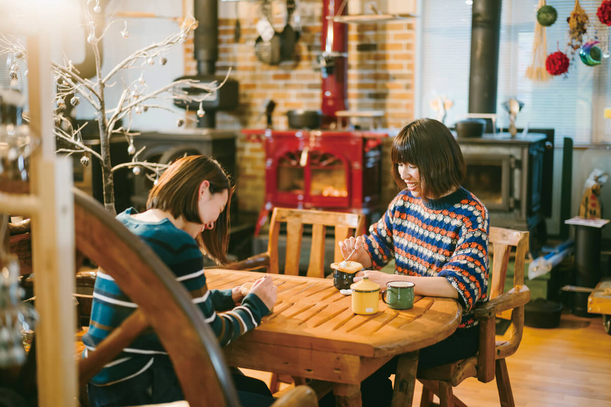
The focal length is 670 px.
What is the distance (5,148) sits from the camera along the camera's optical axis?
89 centimetres

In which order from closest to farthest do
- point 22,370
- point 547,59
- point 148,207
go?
1. point 22,370
2. point 148,207
3. point 547,59

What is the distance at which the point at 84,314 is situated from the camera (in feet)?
7.07

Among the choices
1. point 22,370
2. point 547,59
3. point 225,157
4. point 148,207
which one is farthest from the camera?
point 225,157

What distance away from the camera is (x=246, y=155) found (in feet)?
16.8

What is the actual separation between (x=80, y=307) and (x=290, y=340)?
2.95 feet

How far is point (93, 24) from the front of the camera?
2.24 meters

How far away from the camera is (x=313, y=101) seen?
16.2 ft

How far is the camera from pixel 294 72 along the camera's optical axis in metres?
4.96

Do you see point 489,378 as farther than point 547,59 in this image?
No

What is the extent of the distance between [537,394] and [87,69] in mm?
3636

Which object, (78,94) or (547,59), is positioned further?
(78,94)

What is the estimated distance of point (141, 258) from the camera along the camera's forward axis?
104cm

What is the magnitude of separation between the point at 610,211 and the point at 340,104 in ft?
6.24

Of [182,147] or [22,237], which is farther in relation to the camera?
[182,147]

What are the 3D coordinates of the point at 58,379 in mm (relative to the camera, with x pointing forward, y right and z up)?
(885, -328, -234)

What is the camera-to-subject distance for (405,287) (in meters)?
1.81

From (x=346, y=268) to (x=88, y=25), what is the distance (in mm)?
1194

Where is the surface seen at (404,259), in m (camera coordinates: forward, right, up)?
(2.26, 0.33, -0.19)

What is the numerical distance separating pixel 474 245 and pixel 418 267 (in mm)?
244

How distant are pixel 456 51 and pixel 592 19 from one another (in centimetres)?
89

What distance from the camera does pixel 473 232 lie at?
2.03 metres

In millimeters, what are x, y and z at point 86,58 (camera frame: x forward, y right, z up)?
(4746, -1558, 1029)
